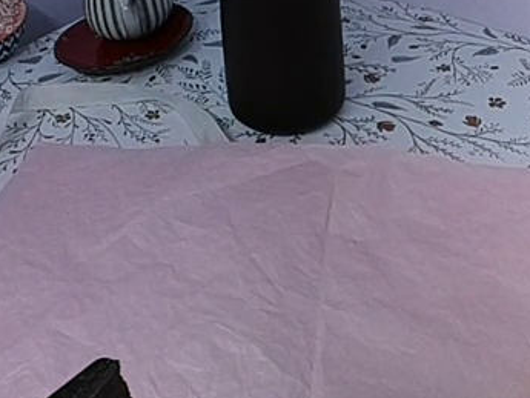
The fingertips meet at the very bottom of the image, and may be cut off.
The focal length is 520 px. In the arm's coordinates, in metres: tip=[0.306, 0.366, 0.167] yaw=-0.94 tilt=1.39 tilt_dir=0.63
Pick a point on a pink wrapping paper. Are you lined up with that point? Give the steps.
Pink wrapping paper: at (327, 318)
Spot straight below the gripper: below the picture
Error right in the picture ~ -0.011 m
Error up in the picture ~ 0.119 m
Picture right, in the arm's axes = (cos(yaw), sin(yaw)) = (cos(-0.94), sin(-0.94)) = (0.590, -0.808)
Picture up, in the arm's axes = (-sin(yaw), cos(yaw)) = (0.808, 0.590)
Move = error right * picture right + error up * picture up = -0.011 * (0.590, -0.808) + 0.119 * (0.808, 0.590) = (0.090, 0.079) m
Goal = tip + move = (0.306, 0.366) + (0.090, 0.079) = (0.396, 0.445) m
Distance to move = sqrt(0.090**2 + 0.079**2) = 0.120 m
Lined up (within 0.02 m)? 0.120 >= 0.02, so no
